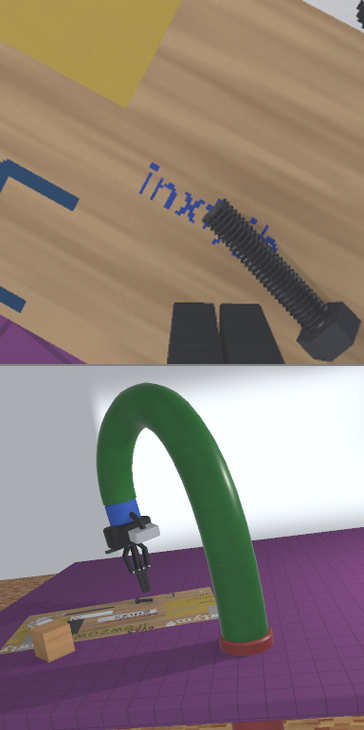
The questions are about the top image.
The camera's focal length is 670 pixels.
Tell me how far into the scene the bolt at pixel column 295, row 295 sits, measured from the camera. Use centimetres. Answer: 15.3
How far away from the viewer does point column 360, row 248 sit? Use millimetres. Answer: 159
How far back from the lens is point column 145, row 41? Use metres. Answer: 0.155
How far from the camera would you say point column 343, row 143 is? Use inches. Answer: 6.1
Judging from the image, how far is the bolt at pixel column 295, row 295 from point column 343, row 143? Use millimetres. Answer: 37
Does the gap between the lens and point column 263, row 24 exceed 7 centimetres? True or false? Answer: True
